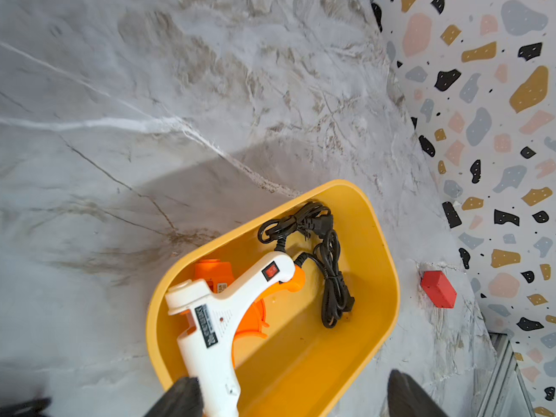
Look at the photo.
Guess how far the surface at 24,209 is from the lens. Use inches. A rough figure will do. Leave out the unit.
8
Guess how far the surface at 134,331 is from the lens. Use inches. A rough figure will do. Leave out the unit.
9
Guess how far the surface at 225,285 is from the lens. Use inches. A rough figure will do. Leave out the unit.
10
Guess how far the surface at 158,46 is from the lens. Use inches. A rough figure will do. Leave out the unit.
11
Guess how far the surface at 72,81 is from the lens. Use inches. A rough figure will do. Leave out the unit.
9
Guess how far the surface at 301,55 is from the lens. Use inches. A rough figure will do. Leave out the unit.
15
